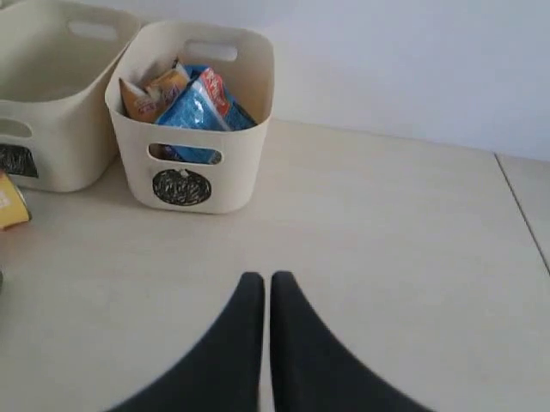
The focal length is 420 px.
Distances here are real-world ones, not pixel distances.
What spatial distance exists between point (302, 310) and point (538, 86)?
64.1 centimetres

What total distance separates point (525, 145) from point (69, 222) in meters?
0.665

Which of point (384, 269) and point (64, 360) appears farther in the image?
point (384, 269)

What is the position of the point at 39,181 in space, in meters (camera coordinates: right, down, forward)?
(-0.276, -0.008, 0.505)

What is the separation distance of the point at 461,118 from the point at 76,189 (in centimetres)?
55.2

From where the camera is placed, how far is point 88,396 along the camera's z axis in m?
0.367

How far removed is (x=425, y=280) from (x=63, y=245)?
1.357 ft

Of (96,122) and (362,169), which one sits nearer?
(96,122)

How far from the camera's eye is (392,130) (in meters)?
0.682

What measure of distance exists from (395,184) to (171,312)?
35.7 centimetres

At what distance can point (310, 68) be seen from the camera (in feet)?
2.023

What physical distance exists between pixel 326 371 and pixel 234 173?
1.341ft

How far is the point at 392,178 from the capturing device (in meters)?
0.620

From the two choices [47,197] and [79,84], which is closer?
[47,197]

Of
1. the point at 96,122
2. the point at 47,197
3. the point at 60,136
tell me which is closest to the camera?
the point at 60,136

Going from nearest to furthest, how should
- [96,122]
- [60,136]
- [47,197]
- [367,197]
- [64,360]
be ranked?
[64,360] < [60,136] < [96,122] < [47,197] < [367,197]

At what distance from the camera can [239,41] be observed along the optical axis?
593 millimetres

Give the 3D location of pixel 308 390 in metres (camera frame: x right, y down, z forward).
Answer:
(0.005, 0.031, 0.065)

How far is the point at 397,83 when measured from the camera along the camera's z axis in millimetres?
619

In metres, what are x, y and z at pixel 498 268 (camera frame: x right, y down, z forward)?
(0.273, 0.098, 0.522)

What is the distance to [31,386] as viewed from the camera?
0.367 meters

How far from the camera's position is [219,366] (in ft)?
0.235

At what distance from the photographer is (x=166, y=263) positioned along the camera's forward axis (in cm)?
47.1
